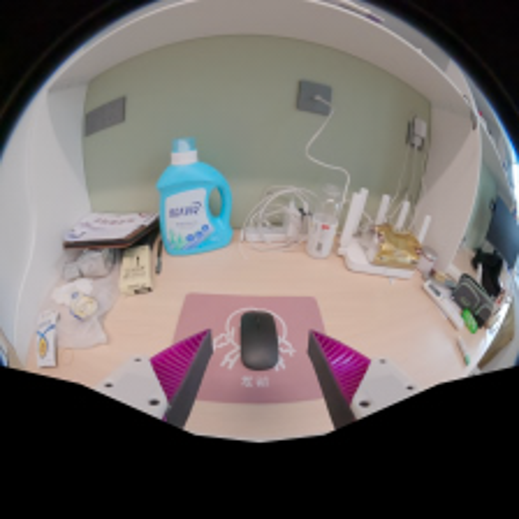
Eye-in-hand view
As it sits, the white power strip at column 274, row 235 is 3 cm tall.
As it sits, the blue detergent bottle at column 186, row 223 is 26 cm tall.
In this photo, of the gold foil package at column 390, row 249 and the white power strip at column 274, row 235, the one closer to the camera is the gold foil package.
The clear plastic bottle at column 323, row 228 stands 17 cm high.
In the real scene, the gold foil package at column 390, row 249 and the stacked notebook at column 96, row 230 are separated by 79 cm, point to point.
